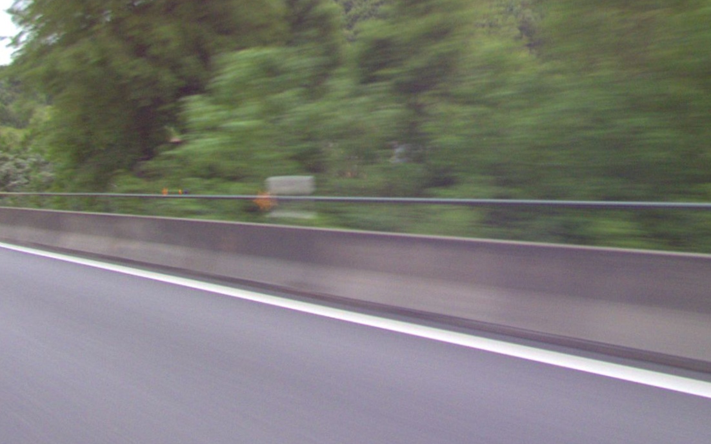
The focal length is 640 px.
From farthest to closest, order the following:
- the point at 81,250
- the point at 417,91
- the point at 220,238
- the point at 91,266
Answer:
1. the point at 417,91
2. the point at 81,250
3. the point at 91,266
4. the point at 220,238

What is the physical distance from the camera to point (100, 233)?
13728 millimetres

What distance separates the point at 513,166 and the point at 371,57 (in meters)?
6.00

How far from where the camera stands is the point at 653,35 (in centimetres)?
1517

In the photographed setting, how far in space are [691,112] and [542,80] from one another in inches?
205

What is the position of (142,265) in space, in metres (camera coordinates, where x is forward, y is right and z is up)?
(11.79, -3.61, -0.71)

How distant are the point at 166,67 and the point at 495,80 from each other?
508 inches

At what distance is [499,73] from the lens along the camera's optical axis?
19.7 m

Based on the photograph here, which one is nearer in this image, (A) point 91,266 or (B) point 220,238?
(B) point 220,238

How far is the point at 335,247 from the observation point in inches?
318

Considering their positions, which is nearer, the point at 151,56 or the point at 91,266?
the point at 91,266

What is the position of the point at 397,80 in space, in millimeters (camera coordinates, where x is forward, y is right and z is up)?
(20084, 1343, 4326)

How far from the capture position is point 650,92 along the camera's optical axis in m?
15.5

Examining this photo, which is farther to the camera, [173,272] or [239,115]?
[239,115]

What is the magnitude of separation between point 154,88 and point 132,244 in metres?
18.5

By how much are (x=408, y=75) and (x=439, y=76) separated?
102 cm

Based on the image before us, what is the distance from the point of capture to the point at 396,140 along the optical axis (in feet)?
69.2

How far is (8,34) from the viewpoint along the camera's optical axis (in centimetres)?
3077

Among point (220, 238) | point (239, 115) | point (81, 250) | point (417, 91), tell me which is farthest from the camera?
point (417, 91)

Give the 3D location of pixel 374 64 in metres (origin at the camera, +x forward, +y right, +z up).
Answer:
(21.28, 0.66, 5.11)

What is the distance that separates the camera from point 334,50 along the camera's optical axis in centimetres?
3193

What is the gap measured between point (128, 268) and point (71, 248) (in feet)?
11.2

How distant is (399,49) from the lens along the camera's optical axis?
68.1 ft
